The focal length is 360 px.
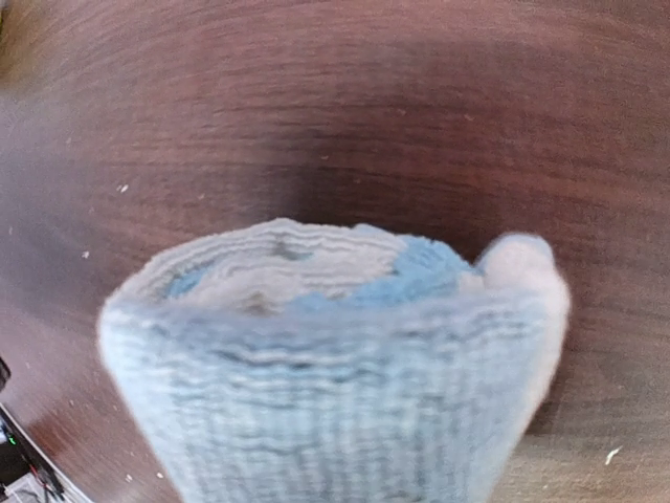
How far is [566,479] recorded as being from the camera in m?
0.083

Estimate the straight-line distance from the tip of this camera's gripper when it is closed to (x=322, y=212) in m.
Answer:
0.065

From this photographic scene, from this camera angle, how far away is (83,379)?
0.554ft

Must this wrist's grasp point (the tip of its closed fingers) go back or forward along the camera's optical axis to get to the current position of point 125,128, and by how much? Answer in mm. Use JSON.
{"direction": "forward", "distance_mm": 23}

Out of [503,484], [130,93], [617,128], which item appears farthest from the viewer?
[130,93]

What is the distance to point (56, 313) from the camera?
166 millimetres

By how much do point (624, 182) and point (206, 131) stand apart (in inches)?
4.65

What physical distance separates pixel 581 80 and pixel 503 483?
0.395 ft

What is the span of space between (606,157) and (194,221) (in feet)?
0.395

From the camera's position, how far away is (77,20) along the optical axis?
118mm

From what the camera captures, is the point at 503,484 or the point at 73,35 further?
the point at 73,35

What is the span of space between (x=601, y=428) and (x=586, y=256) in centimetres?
5.5

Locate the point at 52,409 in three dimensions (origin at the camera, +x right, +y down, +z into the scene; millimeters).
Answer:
(-247, 137, 213)

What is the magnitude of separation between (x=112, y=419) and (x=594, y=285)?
0.239 metres

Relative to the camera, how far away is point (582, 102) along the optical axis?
66 mm

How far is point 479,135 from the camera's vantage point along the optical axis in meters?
0.076

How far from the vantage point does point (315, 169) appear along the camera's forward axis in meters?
0.092

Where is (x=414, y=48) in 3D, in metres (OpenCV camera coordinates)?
(0.018, -0.050, 0.077)

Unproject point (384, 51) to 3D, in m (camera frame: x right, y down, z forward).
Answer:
(0.011, -0.050, 0.080)

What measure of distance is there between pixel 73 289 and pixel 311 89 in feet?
0.526

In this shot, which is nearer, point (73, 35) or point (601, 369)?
point (601, 369)

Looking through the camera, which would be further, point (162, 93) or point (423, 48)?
point (162, 93)

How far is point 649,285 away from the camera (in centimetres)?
6.7

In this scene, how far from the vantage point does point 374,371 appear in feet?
0.180

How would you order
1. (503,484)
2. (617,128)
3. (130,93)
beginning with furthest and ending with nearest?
(130,93), (503,484), (617,128)

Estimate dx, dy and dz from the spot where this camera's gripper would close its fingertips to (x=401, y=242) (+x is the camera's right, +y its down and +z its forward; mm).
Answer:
(13, -56, -9)

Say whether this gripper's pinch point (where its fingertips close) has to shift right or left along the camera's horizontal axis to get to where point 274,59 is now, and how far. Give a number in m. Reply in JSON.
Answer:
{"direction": "left", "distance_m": 0.020}
